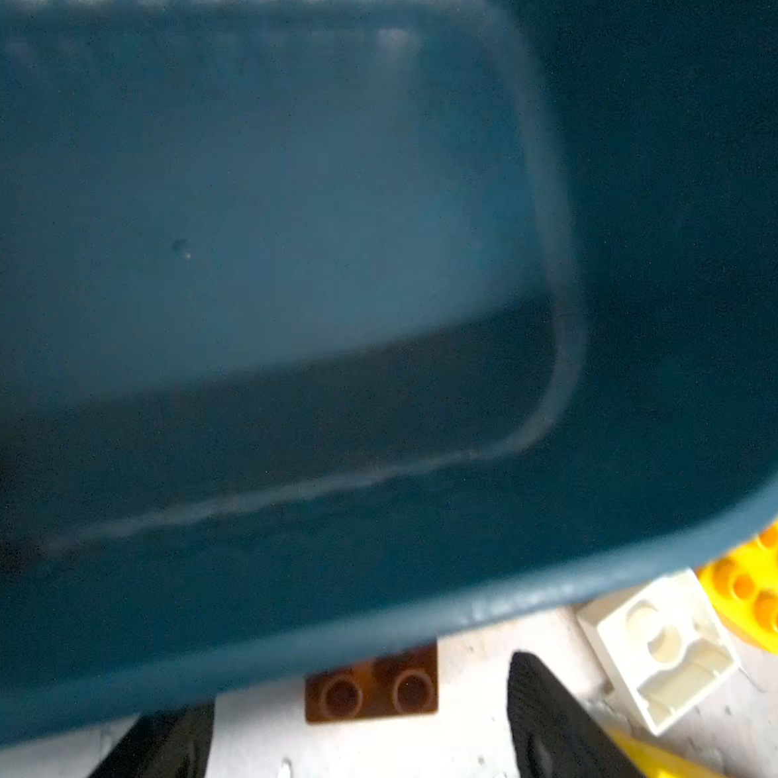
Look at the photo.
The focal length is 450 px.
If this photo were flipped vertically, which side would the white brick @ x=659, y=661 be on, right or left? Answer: right
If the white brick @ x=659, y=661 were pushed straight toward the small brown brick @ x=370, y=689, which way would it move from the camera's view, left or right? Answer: left
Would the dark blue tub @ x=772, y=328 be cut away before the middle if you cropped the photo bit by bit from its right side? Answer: yes
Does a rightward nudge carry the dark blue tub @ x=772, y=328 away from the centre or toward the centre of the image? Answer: away from the centre
